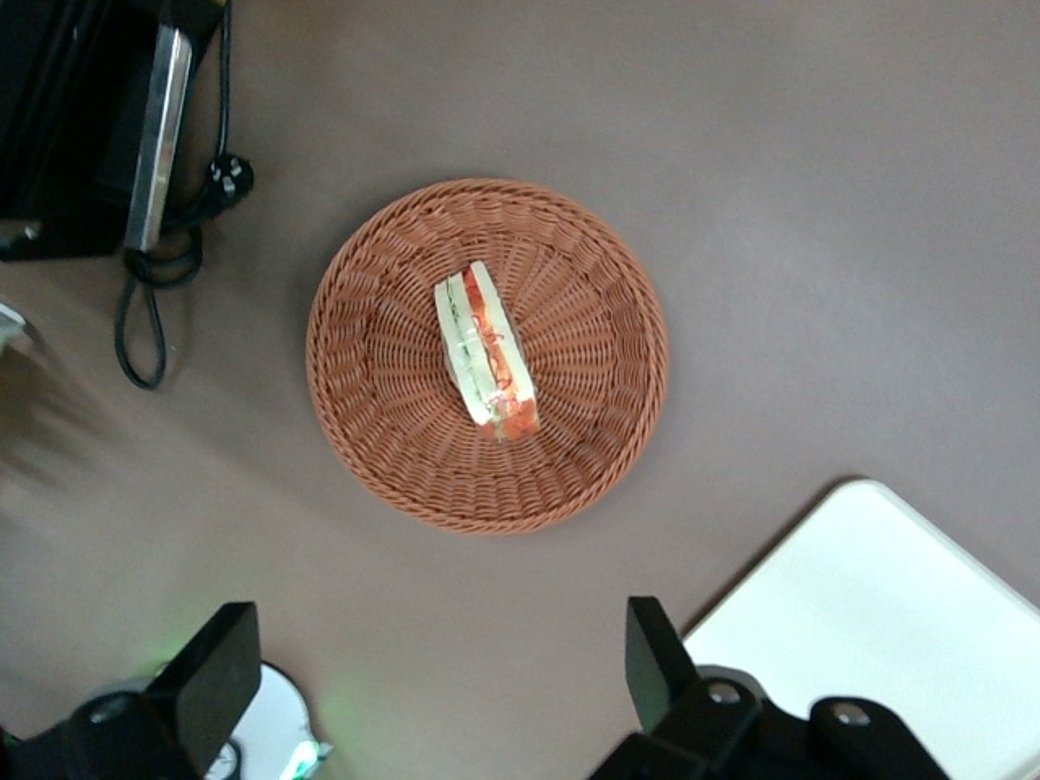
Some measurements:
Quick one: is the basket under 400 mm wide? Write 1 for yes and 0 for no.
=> 1
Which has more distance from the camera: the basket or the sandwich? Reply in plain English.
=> Comparing the basket and the sandwich, the more distant object is the basket.
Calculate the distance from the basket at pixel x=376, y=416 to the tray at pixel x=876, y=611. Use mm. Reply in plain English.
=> The direct distance between the basket and the tray works out to 512 mm.
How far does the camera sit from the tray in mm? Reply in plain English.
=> The tray lies at roughly 607 mm from the camera.
